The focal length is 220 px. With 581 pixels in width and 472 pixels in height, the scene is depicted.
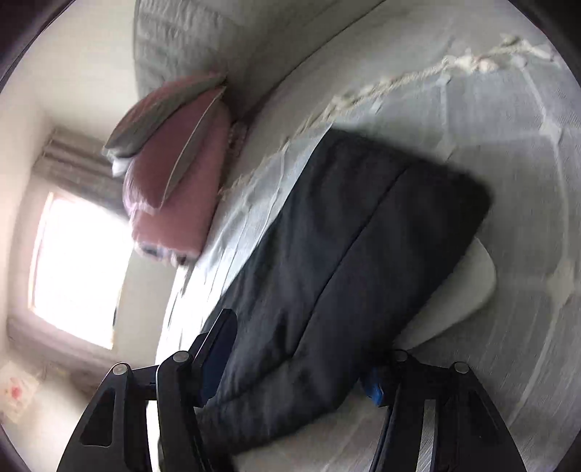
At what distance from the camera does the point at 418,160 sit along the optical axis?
0.336ft

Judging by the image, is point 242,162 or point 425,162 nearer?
point 425,162

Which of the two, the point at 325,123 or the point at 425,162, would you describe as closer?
the point at 425,162

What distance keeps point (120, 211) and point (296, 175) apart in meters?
2.21

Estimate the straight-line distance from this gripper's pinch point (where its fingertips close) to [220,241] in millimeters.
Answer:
346

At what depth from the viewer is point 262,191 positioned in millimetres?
314

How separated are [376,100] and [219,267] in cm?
35.6

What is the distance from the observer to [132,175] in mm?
456

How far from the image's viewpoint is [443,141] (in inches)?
3.80

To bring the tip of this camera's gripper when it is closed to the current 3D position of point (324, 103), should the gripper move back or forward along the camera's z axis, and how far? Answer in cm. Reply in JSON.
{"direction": "forward", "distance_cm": 11.1}

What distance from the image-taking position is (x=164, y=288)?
2.08m

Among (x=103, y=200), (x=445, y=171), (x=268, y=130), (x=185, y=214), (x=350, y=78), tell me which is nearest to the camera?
(x=445, y=171)

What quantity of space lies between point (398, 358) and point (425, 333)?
24 millimetres

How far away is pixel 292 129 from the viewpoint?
0.30m

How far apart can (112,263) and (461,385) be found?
2.71 metres

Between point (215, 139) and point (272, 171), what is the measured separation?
428mm

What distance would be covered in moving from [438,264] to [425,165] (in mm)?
53

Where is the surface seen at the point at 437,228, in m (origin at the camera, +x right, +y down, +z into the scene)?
(0.063, -0.012, 0.083)

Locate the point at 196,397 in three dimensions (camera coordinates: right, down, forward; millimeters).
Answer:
(-34, 50, 63)

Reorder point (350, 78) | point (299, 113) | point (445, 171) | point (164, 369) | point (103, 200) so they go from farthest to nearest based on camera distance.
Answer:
point (103, 200) → point (299, 113) → point (350, 78) → point (445, 171) → point (164, 369)

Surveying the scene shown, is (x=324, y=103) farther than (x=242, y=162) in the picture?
No

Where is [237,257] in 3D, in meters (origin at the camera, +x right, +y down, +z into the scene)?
(-0.082, 0.004, 0.328)

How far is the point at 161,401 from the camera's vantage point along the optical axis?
5.0 centimetres

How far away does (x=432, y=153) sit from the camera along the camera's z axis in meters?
0.10

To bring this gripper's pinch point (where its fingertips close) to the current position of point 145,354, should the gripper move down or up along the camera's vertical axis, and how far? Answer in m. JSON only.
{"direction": "down", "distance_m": 1.077}

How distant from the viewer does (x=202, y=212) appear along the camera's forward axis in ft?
1.99

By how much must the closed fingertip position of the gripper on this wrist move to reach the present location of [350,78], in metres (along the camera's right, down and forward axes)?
(0.070, -0.251, 0.075)
